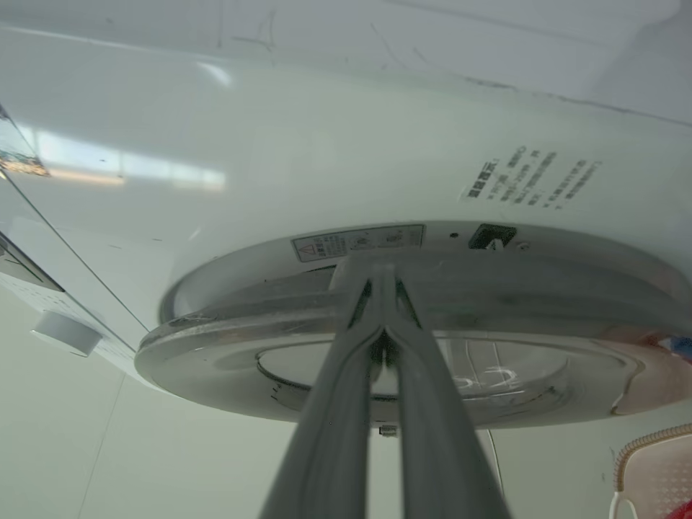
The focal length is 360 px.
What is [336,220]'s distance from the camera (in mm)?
178

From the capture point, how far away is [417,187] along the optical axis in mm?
156

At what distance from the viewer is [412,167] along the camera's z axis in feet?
0.484

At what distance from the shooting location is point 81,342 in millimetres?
337

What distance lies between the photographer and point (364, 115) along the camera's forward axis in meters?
0.130

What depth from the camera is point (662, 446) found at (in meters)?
0.418
